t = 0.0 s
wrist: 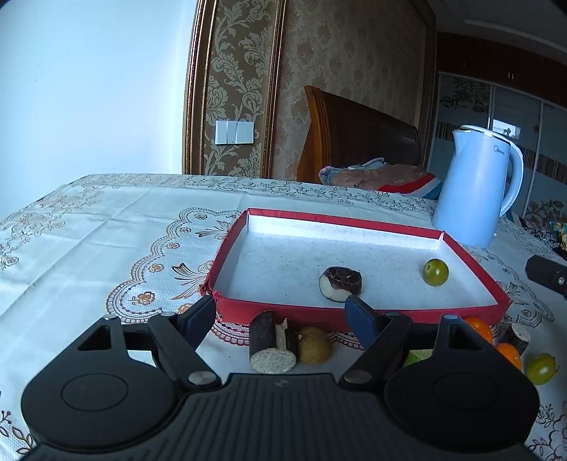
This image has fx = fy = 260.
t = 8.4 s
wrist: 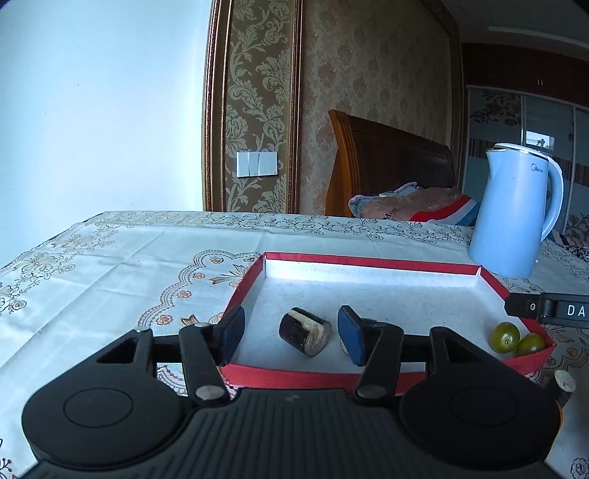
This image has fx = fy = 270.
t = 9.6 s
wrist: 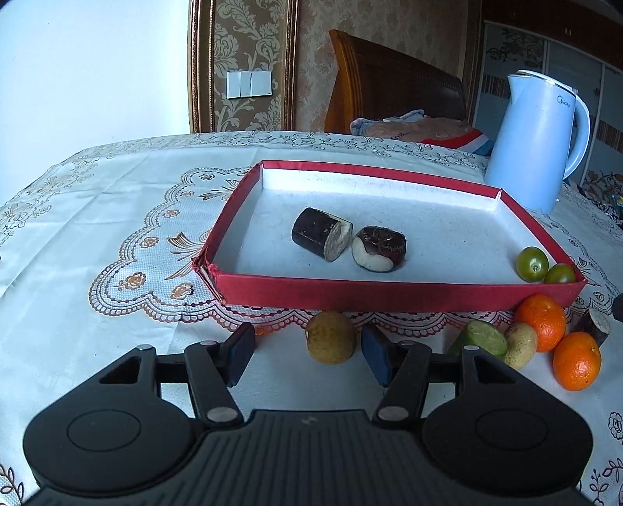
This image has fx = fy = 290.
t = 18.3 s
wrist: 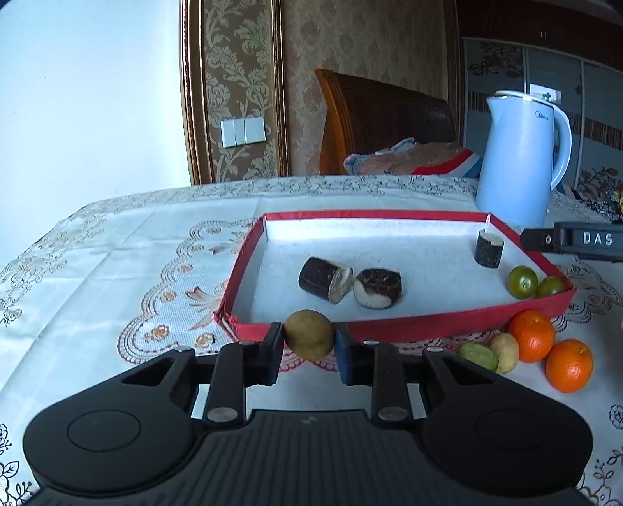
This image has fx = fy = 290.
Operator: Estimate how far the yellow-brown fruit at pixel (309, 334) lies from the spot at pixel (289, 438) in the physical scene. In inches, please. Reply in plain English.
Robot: ~3.3 inches
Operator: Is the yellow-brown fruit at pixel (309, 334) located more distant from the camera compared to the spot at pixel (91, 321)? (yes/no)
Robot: no
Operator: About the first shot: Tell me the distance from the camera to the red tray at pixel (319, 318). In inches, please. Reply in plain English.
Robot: The red tray at pixel (319, 318) sits about 7.9 inches away.
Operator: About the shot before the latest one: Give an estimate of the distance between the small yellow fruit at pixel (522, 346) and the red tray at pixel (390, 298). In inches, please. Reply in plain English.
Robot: Best guess: 3.8 inches.
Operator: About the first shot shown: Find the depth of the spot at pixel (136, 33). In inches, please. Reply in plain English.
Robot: Looks like 23.0 inches.
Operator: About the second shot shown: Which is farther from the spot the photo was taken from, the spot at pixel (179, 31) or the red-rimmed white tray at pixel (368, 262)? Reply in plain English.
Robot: The spot at pixel (179, 31) sits farther back.
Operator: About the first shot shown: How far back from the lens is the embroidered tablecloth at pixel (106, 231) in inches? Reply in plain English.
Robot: Approximately 13.1 inches.
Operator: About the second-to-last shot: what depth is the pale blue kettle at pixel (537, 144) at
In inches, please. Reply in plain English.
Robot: It's roughly 13.1 inches from the lens.
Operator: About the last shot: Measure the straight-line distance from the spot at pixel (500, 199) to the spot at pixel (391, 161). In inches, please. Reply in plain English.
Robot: Best guess: 30.3 inches.
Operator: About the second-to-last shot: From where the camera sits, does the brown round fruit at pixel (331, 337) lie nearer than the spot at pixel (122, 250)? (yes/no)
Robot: yes
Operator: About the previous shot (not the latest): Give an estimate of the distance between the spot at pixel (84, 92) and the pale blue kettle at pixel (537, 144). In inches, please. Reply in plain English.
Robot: Close to 41.7 inches.
